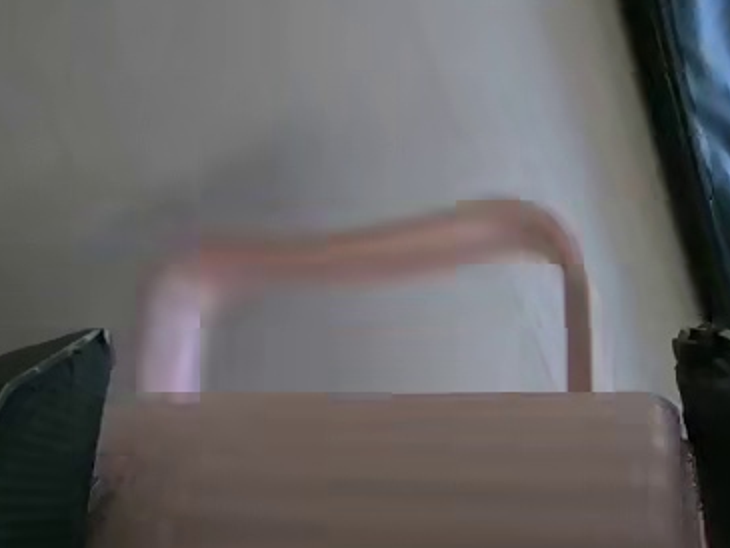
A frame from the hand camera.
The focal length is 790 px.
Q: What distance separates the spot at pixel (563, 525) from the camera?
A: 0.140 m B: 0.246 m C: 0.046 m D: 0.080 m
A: D
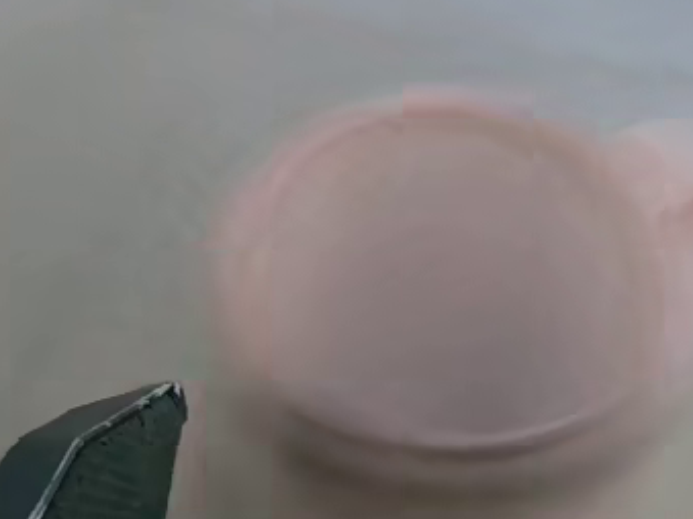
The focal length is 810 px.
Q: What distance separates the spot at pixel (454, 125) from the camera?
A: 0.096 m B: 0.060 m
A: A
